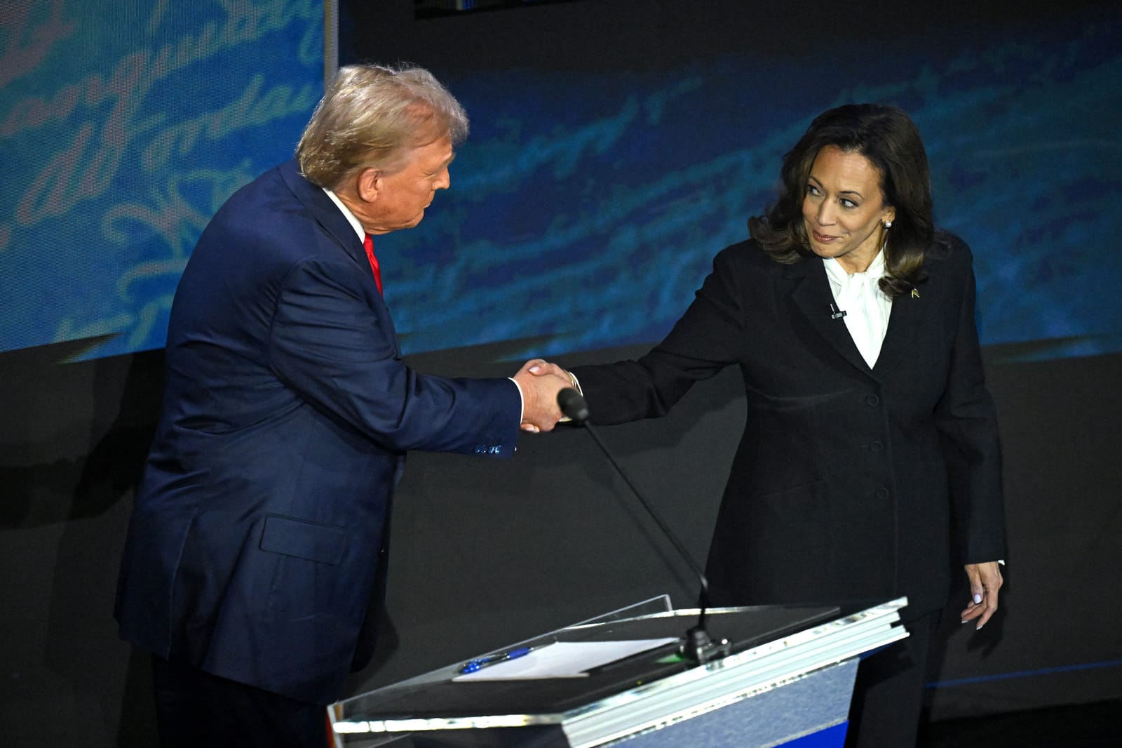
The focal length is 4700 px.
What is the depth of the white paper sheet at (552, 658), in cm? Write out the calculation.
Opposite edges: (454, 679), (679, 638)
Actual size ≈ 32.4 cm
Size in the image = √((679 - 454)² + (679 - 638)²) = 229 px
Distance = focal length · actual size / size in the image = 4700 · 32.4 / 229 = 665.0 cm
